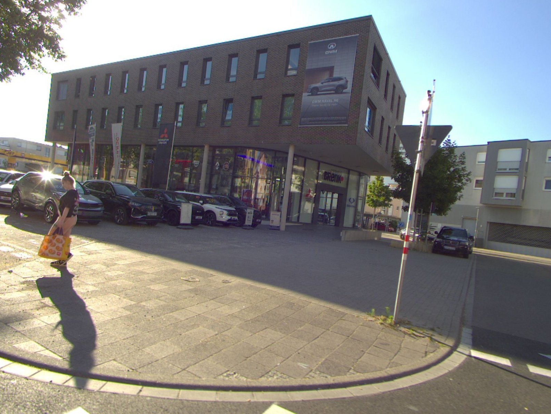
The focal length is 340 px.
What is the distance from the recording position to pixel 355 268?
10.5m

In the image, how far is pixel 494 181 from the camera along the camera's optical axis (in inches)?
1572

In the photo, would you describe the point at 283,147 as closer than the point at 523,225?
Yes

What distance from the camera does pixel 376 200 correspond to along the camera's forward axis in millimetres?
38408

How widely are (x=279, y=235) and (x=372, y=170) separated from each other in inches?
556

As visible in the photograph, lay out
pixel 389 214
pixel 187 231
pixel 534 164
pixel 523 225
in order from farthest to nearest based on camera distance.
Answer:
pixel 389 214 > pixel 523 225 > pixel 534 164 > pixel 187 231

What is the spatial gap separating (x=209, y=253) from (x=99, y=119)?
29.5 metres

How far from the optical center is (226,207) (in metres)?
20.1

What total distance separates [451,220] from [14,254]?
46738 millimetres

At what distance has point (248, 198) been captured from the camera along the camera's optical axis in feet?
86.0

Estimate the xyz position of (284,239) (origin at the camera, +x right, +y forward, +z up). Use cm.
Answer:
(46, 1710, -157)

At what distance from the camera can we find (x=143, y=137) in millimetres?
29597

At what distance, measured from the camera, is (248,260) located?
927cm

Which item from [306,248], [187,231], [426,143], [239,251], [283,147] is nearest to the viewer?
[426,143]

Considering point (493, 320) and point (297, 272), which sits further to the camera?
point (297, 272)

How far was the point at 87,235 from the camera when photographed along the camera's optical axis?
10.2m

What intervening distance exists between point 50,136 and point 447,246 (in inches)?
1579

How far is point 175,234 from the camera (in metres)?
13.3

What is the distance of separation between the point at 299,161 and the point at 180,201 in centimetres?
1212

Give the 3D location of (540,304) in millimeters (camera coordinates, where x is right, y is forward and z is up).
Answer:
(6598, 8639, -2326)

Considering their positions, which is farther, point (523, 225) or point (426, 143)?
point (523, 225)

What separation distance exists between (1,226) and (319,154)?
19.4 metres

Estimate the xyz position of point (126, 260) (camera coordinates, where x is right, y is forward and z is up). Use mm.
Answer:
(-3328, 7416, -1138)
